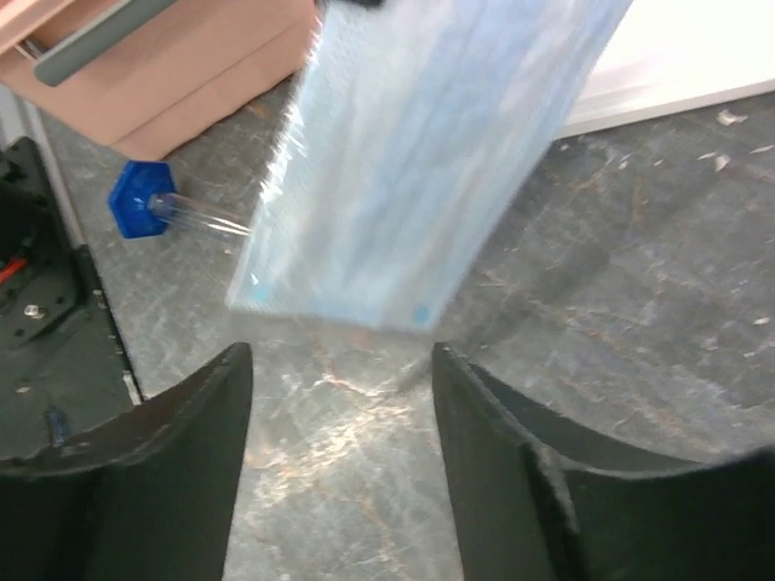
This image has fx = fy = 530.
Prompt: Suppose a coordinate system puts the grey oval handle at (87, 42) at a higher x than the pale blue face mask at (445, 79). Toward which image side, left or right, does x increase?
Response: Left.

Prompt: Of the grey oval handle at (87, 42) and the pale blue face mask at (445, 79), how many sit further left in the photo than the pale blue face mask at (445, 79): none or one?
Response: One.

Prompt: Suppose a laser rangefinder on the camera measures both. Which reflection returns sooner, the pale blue face mask at (445, 79) or the grey oval handle at (87, 42)?
Response: The pale blue face mask.

Prompt: Switching sharp focus from the pale blue face mask at (445, 79) to the grey oval handle at (87, 42), should the focus distance move farther or nearer?
Response: Farther.

